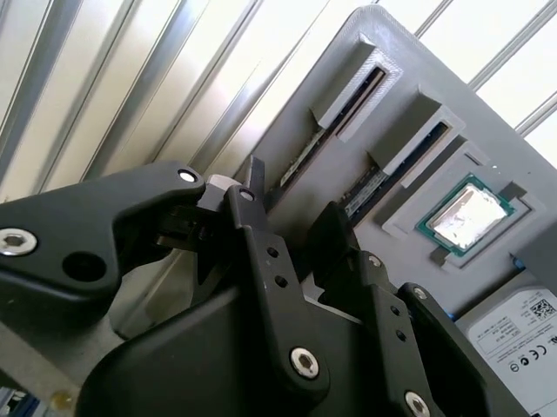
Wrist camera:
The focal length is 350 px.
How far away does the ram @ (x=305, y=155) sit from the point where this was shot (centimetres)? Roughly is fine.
15
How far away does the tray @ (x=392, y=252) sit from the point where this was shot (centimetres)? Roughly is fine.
20
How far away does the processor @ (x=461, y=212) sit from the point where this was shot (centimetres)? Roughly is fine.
17
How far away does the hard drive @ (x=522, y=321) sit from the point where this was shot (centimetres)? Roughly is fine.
19
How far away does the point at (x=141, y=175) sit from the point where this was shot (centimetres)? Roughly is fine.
10
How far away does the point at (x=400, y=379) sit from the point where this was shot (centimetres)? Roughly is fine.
7
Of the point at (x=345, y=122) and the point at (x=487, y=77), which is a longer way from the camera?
point at (x=487, y=77)
